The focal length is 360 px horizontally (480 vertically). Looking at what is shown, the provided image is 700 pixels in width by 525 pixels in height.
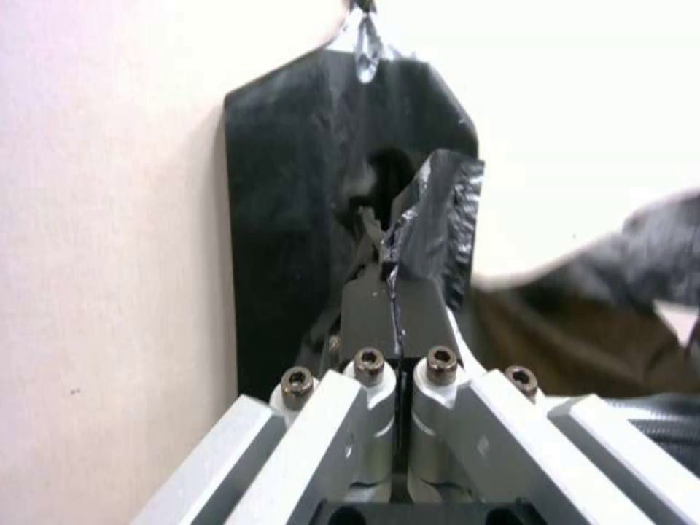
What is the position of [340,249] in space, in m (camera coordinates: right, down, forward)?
(-0.012, -0.011, 0.388)

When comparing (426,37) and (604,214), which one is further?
(604,214)

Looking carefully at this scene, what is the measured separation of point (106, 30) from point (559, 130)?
0.60 metres

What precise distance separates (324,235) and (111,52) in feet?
0.76

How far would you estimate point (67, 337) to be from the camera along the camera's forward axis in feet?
1.11

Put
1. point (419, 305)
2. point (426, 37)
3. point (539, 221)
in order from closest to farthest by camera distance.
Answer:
point (419, 305), point (426, 37), point (539, 221)

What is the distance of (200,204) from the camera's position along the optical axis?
36.6 cm

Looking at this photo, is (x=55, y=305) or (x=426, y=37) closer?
(x=55, y=305)

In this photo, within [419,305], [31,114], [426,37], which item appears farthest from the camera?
[426,37]

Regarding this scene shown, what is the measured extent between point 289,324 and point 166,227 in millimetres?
143

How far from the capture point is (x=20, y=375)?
32.7cm

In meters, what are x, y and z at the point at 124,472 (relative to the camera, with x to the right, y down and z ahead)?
(-0.241, 0.167, 0.374)

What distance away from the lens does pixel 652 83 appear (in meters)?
0.64

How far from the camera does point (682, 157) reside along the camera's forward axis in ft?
2.34

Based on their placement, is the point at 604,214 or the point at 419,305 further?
the point at 604,214

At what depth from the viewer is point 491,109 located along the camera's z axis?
501 mm

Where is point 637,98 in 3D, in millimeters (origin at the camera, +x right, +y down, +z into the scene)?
(506, -218, 629)

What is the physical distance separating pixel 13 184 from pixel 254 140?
20.8cm

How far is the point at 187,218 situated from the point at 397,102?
9.63 inches

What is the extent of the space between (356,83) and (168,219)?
220 mm

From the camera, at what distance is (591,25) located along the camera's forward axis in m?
0.56

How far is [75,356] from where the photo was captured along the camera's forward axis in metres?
0.34

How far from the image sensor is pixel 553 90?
54.4 centimetres
